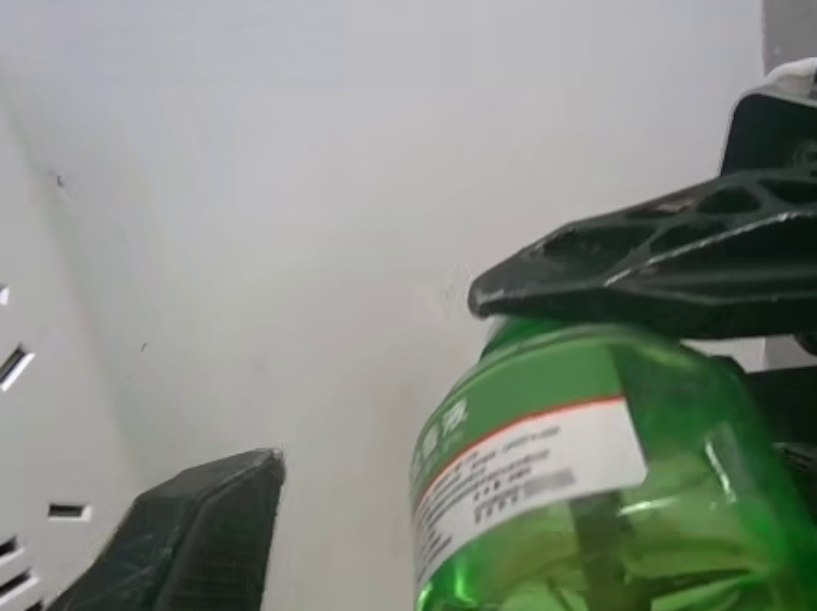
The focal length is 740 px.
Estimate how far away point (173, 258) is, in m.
0.18
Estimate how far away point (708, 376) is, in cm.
8.9
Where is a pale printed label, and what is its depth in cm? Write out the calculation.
Pixel: (573, 450)
Edge pixels: (418, 528), (632, 426)
Span in pixels = √((632 - 418)² + (528 - 426)²) = 237 px
True span ≈ 2.7 cm
Depth = focal length · true span / span in pixels = 740 · 2.7 / 237 = 8.4 cm
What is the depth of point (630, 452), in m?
0.08
